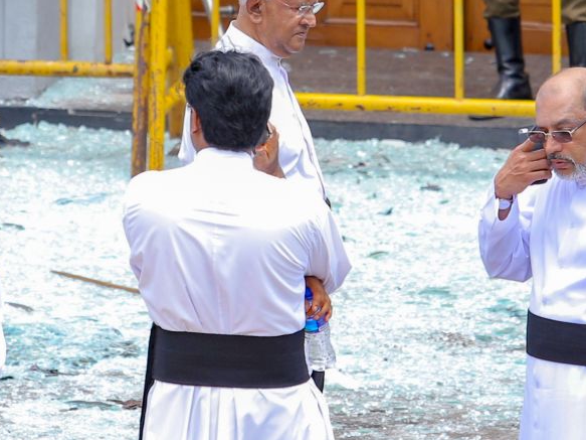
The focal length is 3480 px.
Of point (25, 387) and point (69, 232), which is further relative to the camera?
point (69, 232)

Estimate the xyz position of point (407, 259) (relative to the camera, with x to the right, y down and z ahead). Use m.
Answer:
(0.53, 0.18, 16.03)

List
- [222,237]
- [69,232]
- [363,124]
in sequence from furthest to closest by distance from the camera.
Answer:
[363,124], [69,232], [222,237]

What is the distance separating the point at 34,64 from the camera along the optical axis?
62.4 ft

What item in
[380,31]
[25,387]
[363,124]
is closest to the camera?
[25,387]

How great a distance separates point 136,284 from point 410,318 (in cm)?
136

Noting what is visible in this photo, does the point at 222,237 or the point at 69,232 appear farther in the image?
the point at 69,232

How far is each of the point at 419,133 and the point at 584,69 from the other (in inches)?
497

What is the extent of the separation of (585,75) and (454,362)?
4.95m

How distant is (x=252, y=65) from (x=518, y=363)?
18.6 ft

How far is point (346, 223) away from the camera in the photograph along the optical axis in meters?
17.3

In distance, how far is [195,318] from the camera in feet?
24.5

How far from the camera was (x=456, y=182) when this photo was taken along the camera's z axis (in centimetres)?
1903

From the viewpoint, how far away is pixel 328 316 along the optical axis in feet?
27.6

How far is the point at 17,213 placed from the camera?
17576 mm

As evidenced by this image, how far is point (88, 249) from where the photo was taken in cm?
1633

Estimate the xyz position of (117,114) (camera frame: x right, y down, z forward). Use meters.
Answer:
(-1.09, -0.66, 21.65)

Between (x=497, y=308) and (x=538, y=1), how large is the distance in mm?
11026

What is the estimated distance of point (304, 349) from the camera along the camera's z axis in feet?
25.6

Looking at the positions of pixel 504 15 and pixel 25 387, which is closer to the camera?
pixel 25 387

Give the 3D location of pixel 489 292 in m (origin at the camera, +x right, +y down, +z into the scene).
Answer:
(0.85, 0.31, 15.04)

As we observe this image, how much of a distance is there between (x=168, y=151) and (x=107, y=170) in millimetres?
755

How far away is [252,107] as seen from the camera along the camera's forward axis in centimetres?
755
